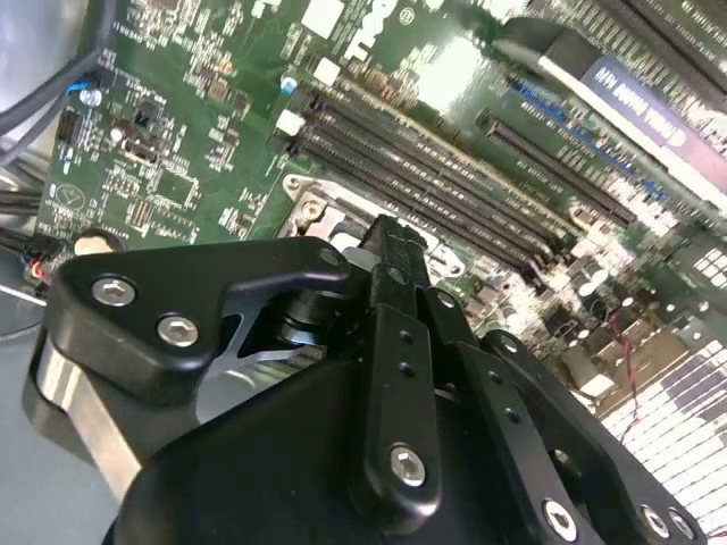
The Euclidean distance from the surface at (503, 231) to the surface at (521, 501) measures seventeen centimetres.
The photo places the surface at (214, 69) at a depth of eighteen centimetres.
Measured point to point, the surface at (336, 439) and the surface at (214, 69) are sixteen centimetres apart.
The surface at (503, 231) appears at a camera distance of twenty-two centimetres.
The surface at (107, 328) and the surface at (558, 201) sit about twenty centimetres from each other.
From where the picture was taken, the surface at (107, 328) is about six centimetres away.
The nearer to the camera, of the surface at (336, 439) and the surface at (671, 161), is the surface at (336, 439).
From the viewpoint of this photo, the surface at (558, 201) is twenty-two centimetres away.
